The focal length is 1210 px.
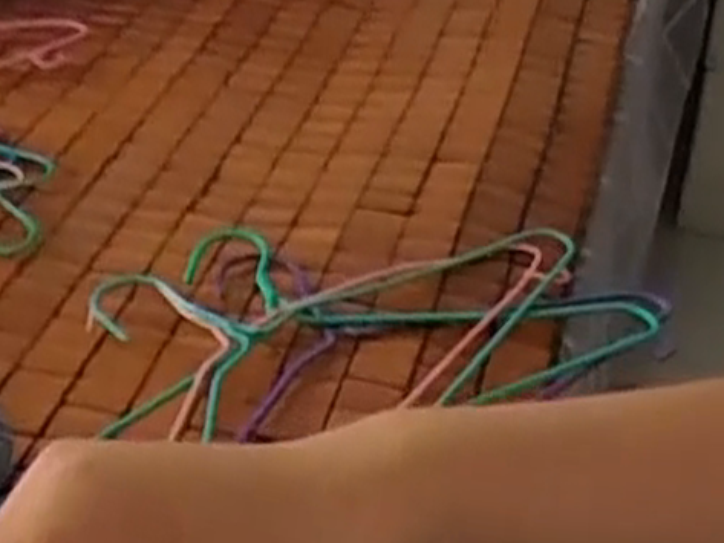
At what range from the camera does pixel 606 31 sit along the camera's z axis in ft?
3.55

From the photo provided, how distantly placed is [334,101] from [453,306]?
0.882 ft

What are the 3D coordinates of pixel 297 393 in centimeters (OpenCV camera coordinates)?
(-3.7, 7.3, 74.1)

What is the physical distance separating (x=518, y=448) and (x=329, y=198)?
56.9 centimetres

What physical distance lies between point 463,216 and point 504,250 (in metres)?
0.04

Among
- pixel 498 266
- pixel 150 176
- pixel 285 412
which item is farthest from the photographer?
pixel 150 176

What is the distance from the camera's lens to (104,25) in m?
1.05

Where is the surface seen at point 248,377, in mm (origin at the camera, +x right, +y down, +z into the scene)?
(-70, 66, 786)

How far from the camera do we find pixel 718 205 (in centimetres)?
152.5

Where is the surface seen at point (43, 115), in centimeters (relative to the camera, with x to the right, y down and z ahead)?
(-24.8, -12.4, 97.7)

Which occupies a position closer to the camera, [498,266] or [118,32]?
[498,266]

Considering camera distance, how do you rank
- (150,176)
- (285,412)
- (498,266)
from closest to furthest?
(285,412), (498,266), (150,176)

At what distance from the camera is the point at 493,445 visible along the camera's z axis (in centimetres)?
34.7

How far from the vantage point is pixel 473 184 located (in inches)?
34.86

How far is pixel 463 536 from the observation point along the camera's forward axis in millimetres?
346

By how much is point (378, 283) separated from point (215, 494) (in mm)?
484

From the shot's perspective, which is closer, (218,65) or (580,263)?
(580,263)

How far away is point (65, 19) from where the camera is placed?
1055mm

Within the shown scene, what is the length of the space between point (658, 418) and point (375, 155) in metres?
0.58

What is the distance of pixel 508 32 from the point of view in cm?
106.6

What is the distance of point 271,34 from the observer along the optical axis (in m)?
1.09

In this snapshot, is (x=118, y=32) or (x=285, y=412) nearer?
(x=285, y=412)

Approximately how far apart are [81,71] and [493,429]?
0.74 metres
